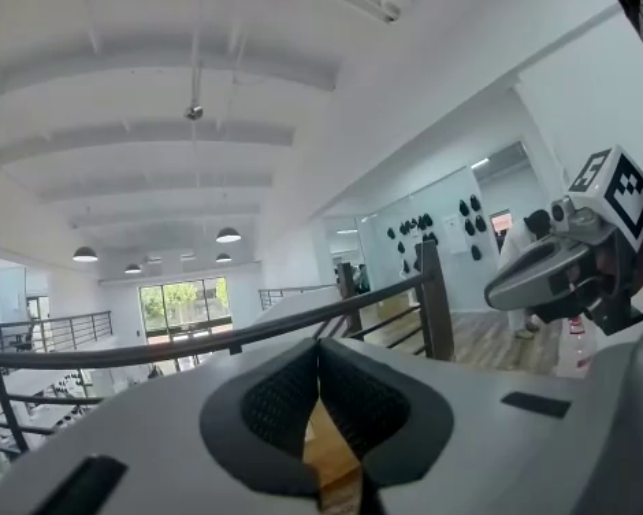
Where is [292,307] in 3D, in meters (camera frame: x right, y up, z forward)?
(-0.370, -0.639, 2.599)

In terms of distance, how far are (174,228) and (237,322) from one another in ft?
11.33

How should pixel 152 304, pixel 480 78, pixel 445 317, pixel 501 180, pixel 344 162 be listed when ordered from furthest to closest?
pixel 152 304 > pixel 501 180 > pixel 344 162 > pixel 445 317 > pixel 480 78

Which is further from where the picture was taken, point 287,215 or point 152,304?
point 152,304

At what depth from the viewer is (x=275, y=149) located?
3.72 meters

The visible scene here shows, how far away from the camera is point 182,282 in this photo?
5590 mm

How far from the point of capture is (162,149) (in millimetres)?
2779

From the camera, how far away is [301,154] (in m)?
3.29

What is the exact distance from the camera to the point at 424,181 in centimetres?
340.7

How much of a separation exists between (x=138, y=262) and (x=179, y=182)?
128.57 inches

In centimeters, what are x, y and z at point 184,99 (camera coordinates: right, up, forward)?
(-187.8, 212.5, 202.1)

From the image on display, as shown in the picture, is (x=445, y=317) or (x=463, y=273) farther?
(x=463, y=273)

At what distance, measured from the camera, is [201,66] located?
1454 millimetres

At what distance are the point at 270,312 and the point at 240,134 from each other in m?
2.90

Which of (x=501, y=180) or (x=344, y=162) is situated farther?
(x=501, y=180)

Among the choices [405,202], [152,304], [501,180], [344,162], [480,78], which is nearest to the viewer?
[480,78]

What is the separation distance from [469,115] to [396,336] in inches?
122.81

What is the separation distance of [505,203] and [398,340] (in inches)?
243.40

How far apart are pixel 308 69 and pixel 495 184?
598.2 centimetres

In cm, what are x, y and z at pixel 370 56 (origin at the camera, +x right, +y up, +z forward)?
(55.6, 217.1, 164.4)

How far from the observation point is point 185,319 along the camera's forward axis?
5637 millimetres

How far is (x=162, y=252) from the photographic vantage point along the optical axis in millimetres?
5256

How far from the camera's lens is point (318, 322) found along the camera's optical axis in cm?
113.3
